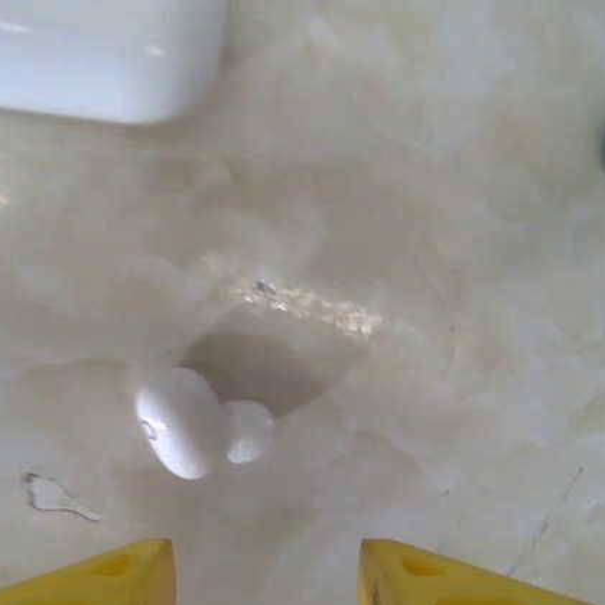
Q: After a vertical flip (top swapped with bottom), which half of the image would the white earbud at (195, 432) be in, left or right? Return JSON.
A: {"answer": "left"}
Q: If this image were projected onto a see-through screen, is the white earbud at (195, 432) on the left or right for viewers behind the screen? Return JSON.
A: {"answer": "right"}
